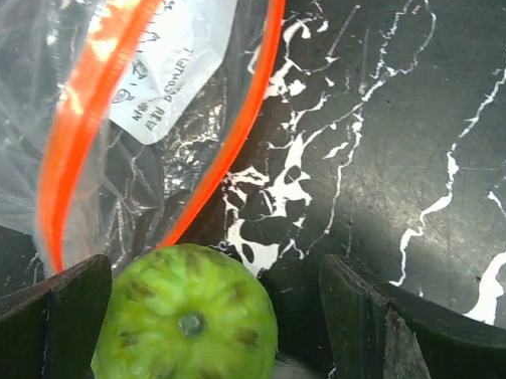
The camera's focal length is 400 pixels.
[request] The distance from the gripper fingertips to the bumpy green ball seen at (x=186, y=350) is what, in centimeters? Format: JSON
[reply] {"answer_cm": 3.3}
